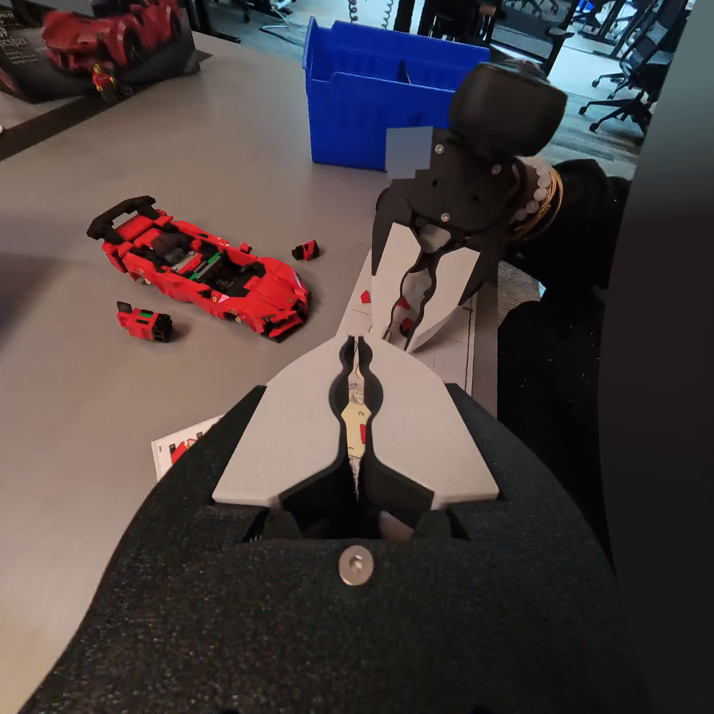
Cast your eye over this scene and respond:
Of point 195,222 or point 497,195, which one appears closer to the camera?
point 497,195

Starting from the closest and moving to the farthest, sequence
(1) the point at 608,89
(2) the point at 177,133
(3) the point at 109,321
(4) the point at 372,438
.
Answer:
(4) the point at 372,438 → (3) the point at 109,321 → (2) the point at 177,133 → (1) the point at 608,89

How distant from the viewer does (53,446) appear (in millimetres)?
191

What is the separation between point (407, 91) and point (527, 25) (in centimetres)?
253.2

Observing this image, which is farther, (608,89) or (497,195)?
(608,89)

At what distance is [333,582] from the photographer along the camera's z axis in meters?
0.05

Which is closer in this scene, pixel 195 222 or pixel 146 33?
pixel 195 222

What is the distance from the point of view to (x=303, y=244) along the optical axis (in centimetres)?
32.7

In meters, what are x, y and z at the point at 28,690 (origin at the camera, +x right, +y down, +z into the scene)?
(-0.151, 0.153, 0.137)

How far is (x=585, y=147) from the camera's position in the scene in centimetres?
245.2

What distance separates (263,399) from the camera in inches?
3.59

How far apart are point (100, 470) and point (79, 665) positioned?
0.19 m

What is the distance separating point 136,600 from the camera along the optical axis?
4.9 centimetres

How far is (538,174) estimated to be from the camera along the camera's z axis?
241 millimetres

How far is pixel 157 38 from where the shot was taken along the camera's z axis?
454 millimetres

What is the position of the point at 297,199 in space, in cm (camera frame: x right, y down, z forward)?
(-7.4, -19.4, 37.0)

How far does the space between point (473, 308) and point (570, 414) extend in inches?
5.14

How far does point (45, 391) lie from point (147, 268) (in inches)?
4.41

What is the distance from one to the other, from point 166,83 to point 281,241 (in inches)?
16.64

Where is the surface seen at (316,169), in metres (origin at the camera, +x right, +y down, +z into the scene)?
(-0.056, -0.259, 0.413)

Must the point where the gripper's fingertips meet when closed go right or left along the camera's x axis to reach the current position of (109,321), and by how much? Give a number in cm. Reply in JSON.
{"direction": "left", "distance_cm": 20.1}

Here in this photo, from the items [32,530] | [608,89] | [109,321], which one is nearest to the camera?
[32,530]

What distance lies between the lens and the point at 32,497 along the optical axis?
0.18m

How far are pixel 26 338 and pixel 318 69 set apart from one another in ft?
1.78

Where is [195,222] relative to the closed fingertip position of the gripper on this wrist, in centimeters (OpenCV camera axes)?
(-17.3, -13.5, 17.7)

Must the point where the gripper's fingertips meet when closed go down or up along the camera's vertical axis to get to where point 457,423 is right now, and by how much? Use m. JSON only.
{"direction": "down", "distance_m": 0.027}

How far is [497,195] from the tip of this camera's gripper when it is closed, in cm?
15.0
